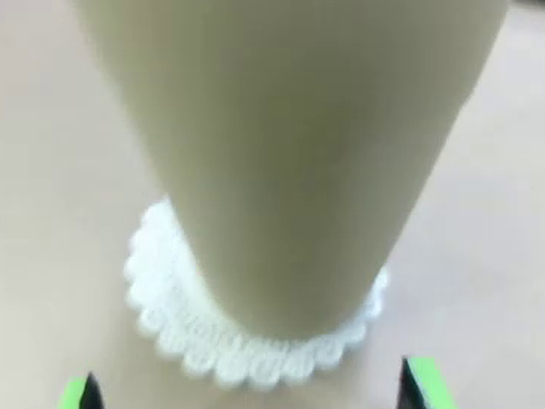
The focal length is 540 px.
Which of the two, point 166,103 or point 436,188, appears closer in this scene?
point 166,103

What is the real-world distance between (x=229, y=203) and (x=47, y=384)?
11.9cm

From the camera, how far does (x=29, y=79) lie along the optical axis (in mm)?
260

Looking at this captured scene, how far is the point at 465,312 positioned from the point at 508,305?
0.02 m

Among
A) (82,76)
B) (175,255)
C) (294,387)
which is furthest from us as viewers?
(82,76)

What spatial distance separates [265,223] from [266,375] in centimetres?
8.8

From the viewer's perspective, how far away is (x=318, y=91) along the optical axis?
7.5 cm

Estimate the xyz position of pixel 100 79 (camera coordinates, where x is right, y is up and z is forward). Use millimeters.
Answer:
(-85, 63, 258)

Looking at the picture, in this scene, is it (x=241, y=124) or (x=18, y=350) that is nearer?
(x=241, y=124)

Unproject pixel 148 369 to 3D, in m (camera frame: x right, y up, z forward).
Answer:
(-0.042, -0.058, 0.181)

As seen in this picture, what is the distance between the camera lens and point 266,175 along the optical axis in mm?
95

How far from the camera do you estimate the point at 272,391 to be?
0.18 metres

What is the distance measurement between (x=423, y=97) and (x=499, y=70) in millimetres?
208

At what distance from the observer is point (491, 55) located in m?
0.27

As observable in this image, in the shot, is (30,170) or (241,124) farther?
(30,170)

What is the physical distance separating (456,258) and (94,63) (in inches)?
7.79

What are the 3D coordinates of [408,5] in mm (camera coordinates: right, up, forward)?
(17, 25, 64)

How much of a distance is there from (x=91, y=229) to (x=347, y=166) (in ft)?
0.48

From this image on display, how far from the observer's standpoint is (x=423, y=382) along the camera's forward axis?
0.12 m

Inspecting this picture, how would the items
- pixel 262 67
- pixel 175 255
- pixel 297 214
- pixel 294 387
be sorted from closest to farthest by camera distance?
pixel 262 67 < pixel 297 214 < pixel 294 387 < pixel 175 255

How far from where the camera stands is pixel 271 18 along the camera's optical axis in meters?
0.06

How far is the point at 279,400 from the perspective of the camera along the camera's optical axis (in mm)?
176

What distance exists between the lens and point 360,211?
0.367 ft
